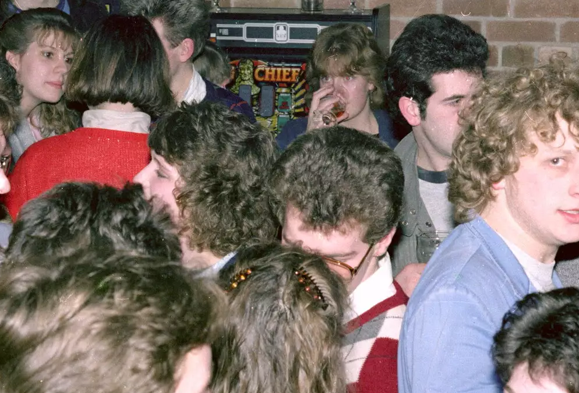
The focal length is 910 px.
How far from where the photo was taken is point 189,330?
1.15m

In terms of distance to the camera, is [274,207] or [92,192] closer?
[92,192]

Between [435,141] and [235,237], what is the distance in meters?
1.01

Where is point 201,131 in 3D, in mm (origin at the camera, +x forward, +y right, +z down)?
(2258, -220, -163)

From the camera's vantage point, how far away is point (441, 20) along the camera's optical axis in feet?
9.72

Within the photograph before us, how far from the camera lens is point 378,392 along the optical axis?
70.4 inches

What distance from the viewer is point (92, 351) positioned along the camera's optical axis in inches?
42.4

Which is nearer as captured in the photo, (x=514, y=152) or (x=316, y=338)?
(x=316, y=338)

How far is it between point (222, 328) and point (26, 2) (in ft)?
11.5

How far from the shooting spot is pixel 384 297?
1948mm

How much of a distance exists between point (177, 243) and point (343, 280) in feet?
1.03

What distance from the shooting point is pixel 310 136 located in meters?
2.10

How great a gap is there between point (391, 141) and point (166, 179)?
1731 millimetres

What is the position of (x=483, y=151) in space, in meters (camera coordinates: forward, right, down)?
(1.88, 0.40, -0.09)

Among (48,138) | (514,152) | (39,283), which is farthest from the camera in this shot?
(48,138)

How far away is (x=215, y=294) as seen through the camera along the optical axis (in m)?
1.21

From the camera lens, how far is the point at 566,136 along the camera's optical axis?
1846 millimetres

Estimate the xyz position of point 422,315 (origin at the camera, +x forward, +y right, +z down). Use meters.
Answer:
(1.63, 0.24, 0.22)

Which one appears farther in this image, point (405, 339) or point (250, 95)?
point (250, 95)

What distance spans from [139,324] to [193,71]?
283 centimetres

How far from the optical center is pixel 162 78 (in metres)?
2.77

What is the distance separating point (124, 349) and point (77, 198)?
0.62 m

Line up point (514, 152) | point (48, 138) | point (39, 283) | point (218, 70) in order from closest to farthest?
point (39, 283) → point (514, 152) → point (48, 138) → point (218, 70)
